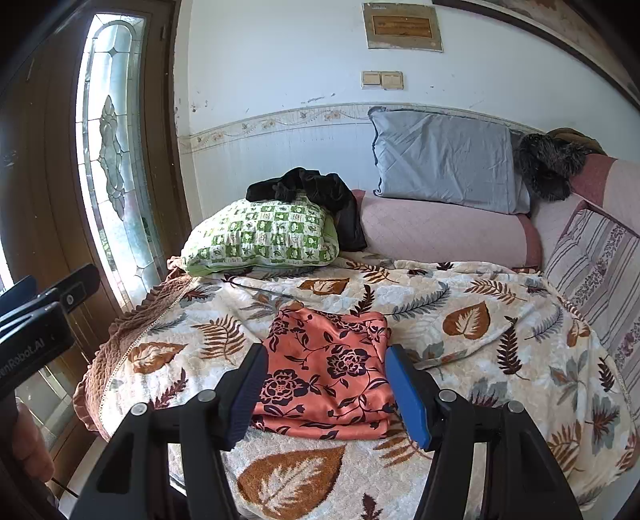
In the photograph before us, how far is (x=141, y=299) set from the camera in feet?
3.04

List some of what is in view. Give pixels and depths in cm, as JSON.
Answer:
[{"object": "grey pillow", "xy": [444, 160], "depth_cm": 73.7}, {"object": "green checked pillow", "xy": [264, 238], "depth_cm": 69.3}, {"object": "pink bolster", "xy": [440, 232], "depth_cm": 73.2}, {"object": "black garment", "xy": [316, 196], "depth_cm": 80.0}, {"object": "leaf-patterned bedspread", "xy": [460, 320], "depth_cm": 53.0}]

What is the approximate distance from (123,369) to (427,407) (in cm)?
60.4

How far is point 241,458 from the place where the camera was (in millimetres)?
278

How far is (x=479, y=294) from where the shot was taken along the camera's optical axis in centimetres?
60.7

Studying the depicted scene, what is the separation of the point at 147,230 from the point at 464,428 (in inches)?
50.28

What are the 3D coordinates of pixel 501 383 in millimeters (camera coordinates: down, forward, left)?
(194, 352, -339)

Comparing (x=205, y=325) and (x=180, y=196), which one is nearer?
(x=205, y=325)

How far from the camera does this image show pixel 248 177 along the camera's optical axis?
1.09 m

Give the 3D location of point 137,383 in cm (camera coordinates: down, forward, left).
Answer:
(20.8, 36.6, 38.4)

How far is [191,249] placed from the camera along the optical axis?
27.54 inches

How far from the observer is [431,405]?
7.6 cm

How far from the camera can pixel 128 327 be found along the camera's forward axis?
50.5 centimetres

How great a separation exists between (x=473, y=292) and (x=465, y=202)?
0.36 meters

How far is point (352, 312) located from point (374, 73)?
0.95 meters

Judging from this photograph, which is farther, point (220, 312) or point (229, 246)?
point (229, 246)

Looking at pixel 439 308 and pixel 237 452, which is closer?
pixel 237 452

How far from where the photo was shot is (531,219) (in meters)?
0.74
